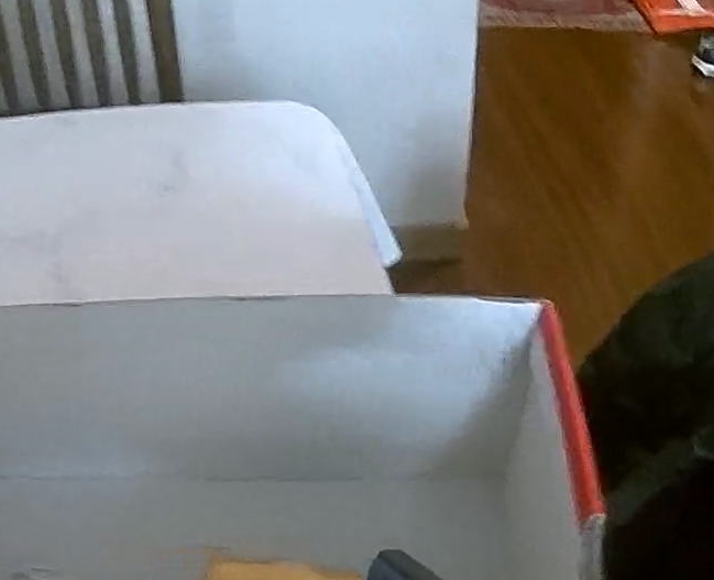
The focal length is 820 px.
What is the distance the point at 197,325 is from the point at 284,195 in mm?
231

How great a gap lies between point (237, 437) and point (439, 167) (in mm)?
1196

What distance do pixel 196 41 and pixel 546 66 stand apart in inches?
50.61

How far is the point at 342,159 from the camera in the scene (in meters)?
0.538

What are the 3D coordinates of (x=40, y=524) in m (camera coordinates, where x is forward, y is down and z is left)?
(0.330, 0.103, 0.137)

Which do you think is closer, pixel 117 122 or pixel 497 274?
pixel 117 122

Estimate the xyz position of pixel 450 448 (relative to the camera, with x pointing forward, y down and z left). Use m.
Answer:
(0.342, 0.066, -0.041)

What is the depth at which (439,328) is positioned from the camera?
295 mm

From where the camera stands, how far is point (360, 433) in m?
0.334

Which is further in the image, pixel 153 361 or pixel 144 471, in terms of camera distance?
pixel 144 471

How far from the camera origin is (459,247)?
162.9cm

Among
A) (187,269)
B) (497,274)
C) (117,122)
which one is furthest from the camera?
(497,274)

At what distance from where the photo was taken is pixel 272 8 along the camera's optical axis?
1.219m

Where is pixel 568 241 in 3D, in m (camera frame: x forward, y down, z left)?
(1.680, -0.105, -0.446)

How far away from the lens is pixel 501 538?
1.102 feet

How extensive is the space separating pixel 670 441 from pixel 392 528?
256 millimetres

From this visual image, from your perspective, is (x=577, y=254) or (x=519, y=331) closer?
(x=519, y=331)

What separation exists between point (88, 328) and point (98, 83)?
3.381 ft

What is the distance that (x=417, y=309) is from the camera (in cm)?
28.9

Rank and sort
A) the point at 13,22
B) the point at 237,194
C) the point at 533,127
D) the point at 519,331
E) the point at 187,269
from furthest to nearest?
the point at 533,127
the point at 13,22
the point at 237,194
the point at 187,269
the point at 519,331

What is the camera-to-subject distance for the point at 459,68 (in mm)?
1337

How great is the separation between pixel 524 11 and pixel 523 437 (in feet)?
7.778

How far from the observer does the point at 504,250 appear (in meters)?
1.650
